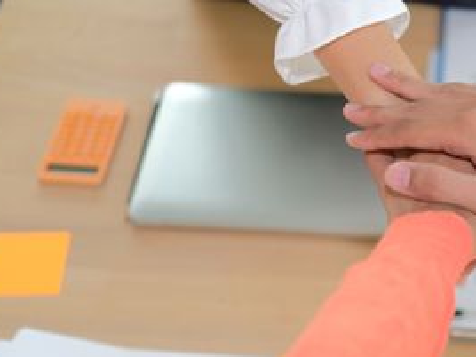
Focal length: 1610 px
- check: width of the orange calculator < 0.09 meters?
- yes
- Estimate the camera's range to the orange calculator. Reply in plain English.
- The distance between the lens and the orange calculator is 1.63 meters.
- What's the depth to the silver laptop at (253, 164)? Reply in plain English.
- From the viewpoint of this photo, the silver laptop at (253, 164) is 1.59 meters away.
